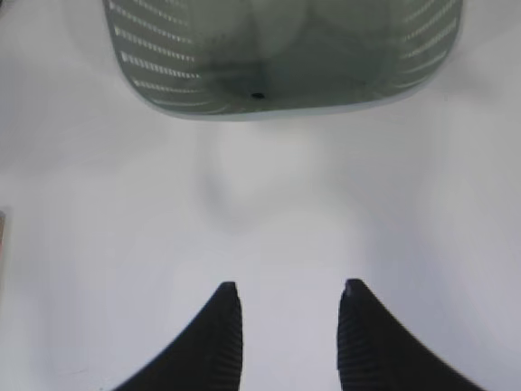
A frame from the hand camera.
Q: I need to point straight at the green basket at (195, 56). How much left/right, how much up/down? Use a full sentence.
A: Aiming the tool tip at the green basket without moving forward requires 52 millimetres to the left and 41 millimetres up.
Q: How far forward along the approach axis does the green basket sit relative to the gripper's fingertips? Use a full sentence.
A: Moving straight along its axis, the tool tip reaches the level of the green basket after 185 millimetres.
